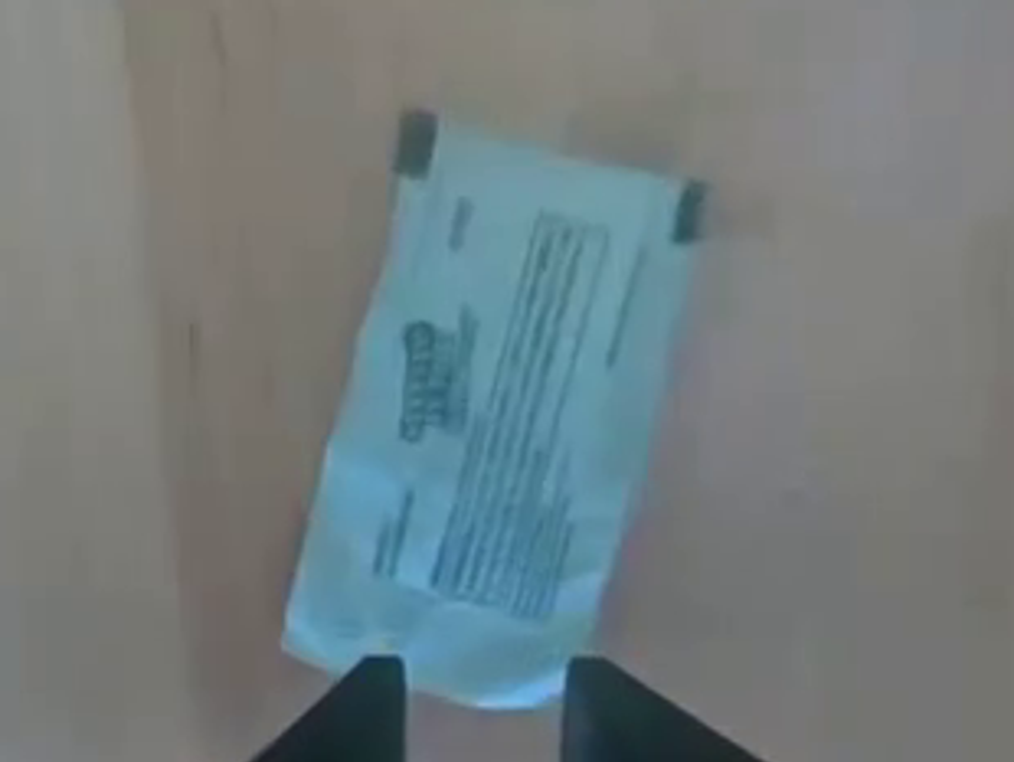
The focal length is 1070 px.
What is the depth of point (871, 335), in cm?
11.6
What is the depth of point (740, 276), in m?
0.116
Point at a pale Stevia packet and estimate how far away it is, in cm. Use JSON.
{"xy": [492, 443], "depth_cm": 11.7}
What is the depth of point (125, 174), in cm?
11.5
